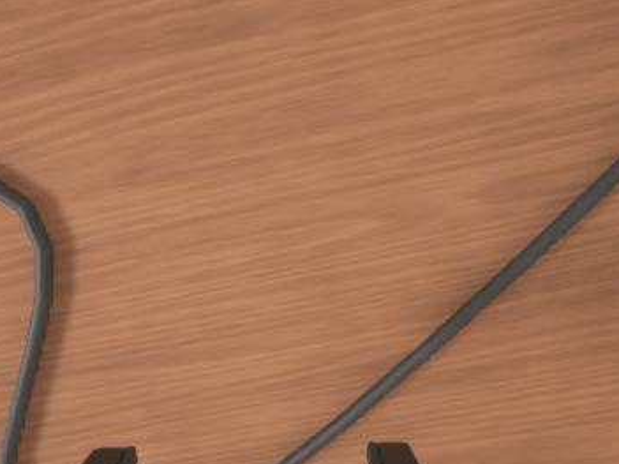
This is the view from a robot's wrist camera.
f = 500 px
> Along the viewing direction, how far away is the surface at column 531, row 99?
13.7 cm.
> Estimate, in the real 3D scene, the distance from the surface at column 46, row 166 to the surface at column 55, row 157.
0.4 cm.
> In this image, is the surface at column 455, row 82 over 7.7 cm away from the camera? Write 1 for yes and 0 for no.
1
> How far is the surface at column 55, row 157 from me, looking through this camera?
13.9 cm.
> Distance of the surface at column 475, row 422 from the lens?
16.2 cm.
> Report the depth value at the surface at column 46, row 166.
14.0 cm.
> What's the spatial distance between the surface at column 531, row 99 and the surface at column 455, row 82?
2.1 cm.
> Need depth of the surface at column 357, row 348 from the camera.
15.5 cm.
